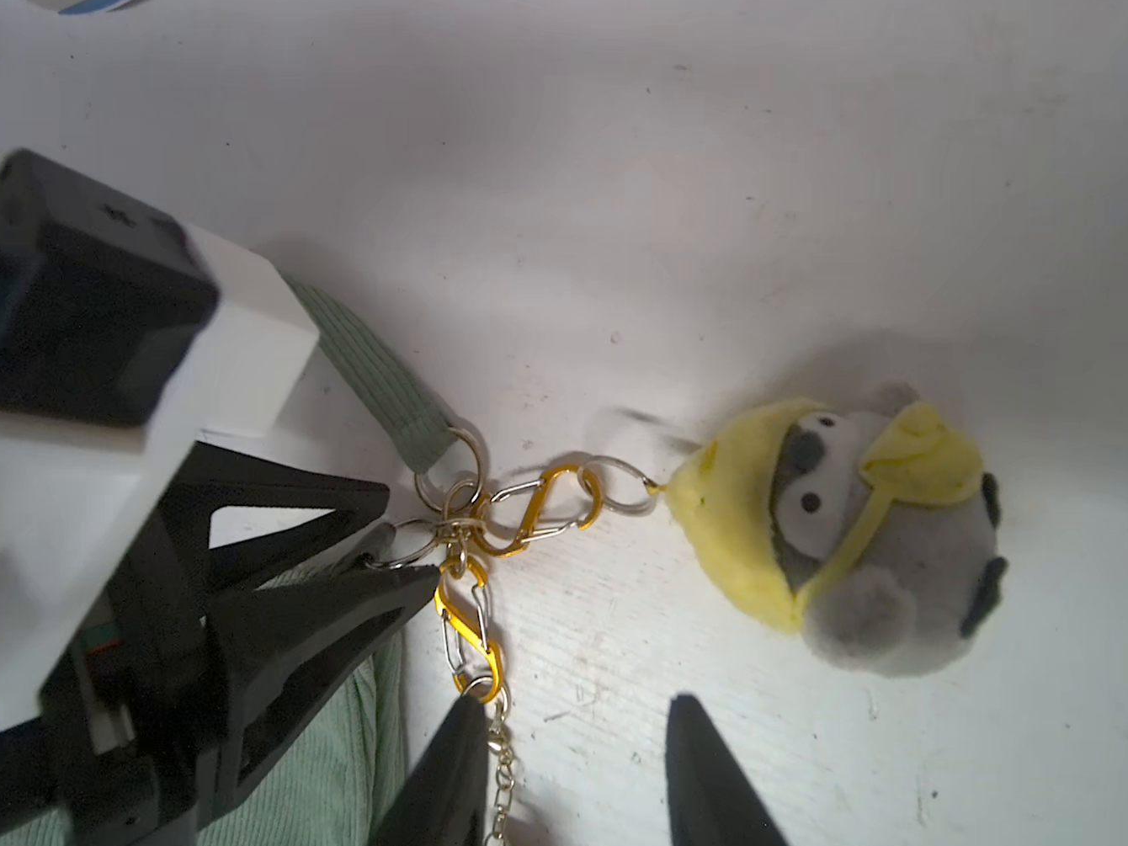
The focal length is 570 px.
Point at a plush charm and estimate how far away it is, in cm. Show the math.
Position in the image: (837, 510)
Edge pixels: (766, 623), (945, 424)
Size in pixels = √((945 − 766)² + (623 − 424)²) = 268 px
Physical size ≈ 6.3 cm
Distance from the camera = focal length × physical size / size in pixels = 570 × 6.3 / 268 = 13.4 cm
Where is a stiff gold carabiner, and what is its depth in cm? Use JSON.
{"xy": [545, 479], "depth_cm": 20.7}
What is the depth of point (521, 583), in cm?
21.2
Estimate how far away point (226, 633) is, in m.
0.12
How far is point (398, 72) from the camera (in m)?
0.23
